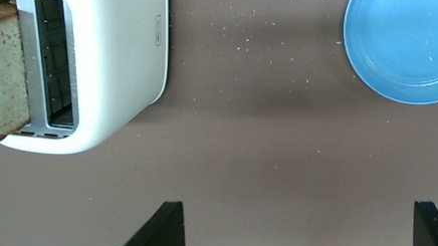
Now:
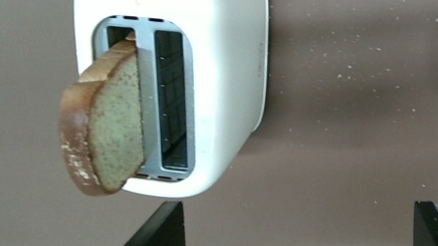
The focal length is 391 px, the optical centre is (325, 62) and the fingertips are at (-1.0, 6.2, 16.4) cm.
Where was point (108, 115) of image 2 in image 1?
out of view
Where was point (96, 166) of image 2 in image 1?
out of view
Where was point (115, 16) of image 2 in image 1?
out of view
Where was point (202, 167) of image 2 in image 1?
[87, 125]
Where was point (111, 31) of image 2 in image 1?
out of view
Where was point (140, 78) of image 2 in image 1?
[22, 39]
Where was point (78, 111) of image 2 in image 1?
out of view
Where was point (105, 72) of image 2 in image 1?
out of view
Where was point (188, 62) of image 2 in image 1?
[69, 25]
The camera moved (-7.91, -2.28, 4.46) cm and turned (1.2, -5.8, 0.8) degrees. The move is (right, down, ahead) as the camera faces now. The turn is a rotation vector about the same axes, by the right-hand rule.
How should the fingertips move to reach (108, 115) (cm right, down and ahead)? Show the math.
In image 1: out of view, so can't triangulate
Estimated depth ≈ 29.0 cm
Right of the camera = (x - centre x) × depth / focal length = (108 - 325) × 29.0 / 391 = -16.1 cm
Down from the camera = (y - centre y) × depth / focal length = (115 - 62) × 29.0 / 391 = 3.9 cm
From the fingertips = (right, down, depth) - fingertips = (-16.1, 3.9, 29.0) - (-1.0, 6.2, 16.4) = (-15.1, -2.3, 12.6) cm
Between the fingers? no
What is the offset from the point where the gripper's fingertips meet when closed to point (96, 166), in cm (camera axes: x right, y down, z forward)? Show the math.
In image 1: out of view, so can't triangulate
Estimated depth ≈ 27.7 cm
Right of the camera ≈ -16.4 cm
Down from the camera ≈ 7.5 cm
From the fingertips = (right, down, depth) - fingertips = (-16.4, 7.5, 27.7) - (-1.0, 6.2, 16.4) = (-15.4, 1.3, 11.3) cm
Between the fingers? no
